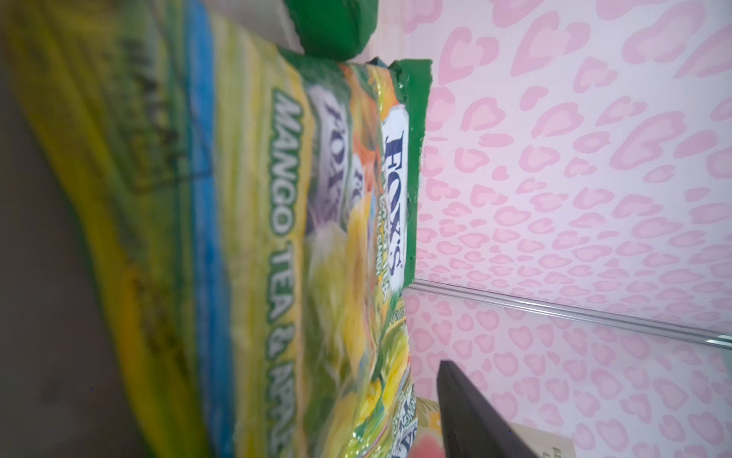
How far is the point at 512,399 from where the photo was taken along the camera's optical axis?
76.1cm

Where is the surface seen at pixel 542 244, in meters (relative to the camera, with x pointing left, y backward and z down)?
(-0.463, -0.634, 0.035)

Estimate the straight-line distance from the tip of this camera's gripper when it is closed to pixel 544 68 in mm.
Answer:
435

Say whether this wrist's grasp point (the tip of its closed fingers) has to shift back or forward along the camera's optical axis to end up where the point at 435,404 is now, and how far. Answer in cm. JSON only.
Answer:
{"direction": "forward", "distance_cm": 33.7}

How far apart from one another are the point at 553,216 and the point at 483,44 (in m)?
0.393

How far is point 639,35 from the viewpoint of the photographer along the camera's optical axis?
0.975 ft

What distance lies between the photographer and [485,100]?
0.391 metres

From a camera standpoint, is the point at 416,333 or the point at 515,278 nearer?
the point at 515,278

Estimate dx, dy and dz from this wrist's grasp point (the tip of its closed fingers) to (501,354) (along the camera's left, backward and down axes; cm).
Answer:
(-46.8, -72.8, 32.6)

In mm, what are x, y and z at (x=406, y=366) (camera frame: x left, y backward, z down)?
(-41, -208, 104)

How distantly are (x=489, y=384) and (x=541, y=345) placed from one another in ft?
0.688

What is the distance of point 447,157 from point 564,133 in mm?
179

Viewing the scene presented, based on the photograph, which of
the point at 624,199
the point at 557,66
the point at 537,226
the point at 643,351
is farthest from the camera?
the point at 643,351

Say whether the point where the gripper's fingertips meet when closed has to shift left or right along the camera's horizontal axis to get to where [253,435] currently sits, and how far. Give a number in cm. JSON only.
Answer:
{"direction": "left", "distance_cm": 1.9}

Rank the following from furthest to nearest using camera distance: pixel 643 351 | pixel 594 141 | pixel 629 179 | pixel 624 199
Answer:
pixel 643 351
pixel 624 199
pixel 629 179
pixel 594 141

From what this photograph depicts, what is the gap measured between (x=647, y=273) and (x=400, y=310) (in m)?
0.808

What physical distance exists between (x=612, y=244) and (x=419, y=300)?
54.5 centimetres

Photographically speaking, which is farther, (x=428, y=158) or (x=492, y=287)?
(x=492, y=287)

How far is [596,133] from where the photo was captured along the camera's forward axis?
1.300 feet

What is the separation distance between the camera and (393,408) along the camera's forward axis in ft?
0.616

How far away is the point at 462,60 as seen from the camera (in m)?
0.355

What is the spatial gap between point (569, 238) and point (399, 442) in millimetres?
609

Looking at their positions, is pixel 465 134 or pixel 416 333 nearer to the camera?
pixel 465 134

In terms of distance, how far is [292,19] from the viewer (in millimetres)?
82

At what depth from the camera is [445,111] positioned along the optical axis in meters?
0.419

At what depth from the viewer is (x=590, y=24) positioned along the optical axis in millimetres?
298

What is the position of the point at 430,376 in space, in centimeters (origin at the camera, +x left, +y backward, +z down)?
(-23.9, -82.0, 44.2)
